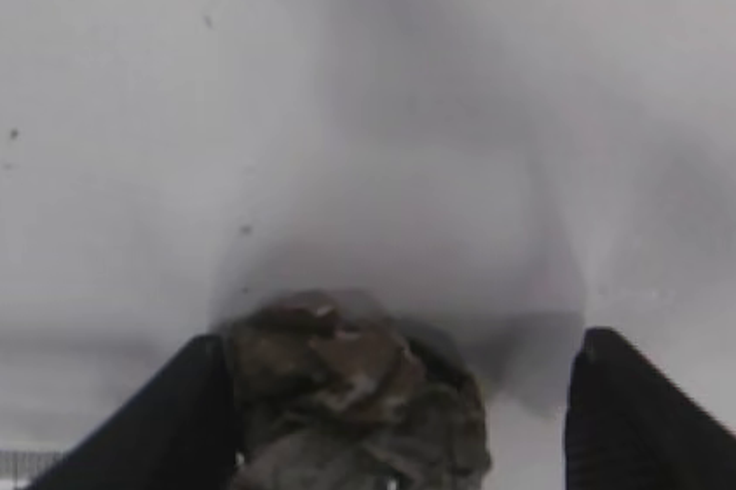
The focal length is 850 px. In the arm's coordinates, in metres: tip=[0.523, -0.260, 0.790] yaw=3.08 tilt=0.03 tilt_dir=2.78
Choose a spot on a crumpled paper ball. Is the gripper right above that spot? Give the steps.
Crumpled paper ball: at (349, 447)
Spot straight below the gripper: (396, 358)
Offset right in the image ≈ -0.007 m
Offset up in the image ≈ -0.001 m
Image right, in the arm's axes = (cos(yaw), sin(yaw)) = (cos(3.08), sin(3.08)) = (-0.998, 0.062)
Image up, in the arm's axes = (-sin(yaw), cos(yaw)) = (-0.062, -0.998)
Move = offset right × image right + offset up × image up = -0.007 × (-0.998, 0.062) + (-0.001) × (-0.062, -0.998) = (0.007, 0.001) m
New position = tip + move = (0.523, -0.260) + (0.007, 0.001) = (0.530, -0.259) m
Distance to move = √(0.007² + 0.001²) = 0.007 m
Lined up (within 0.02 m)? 0.007 < 0.02, so yes
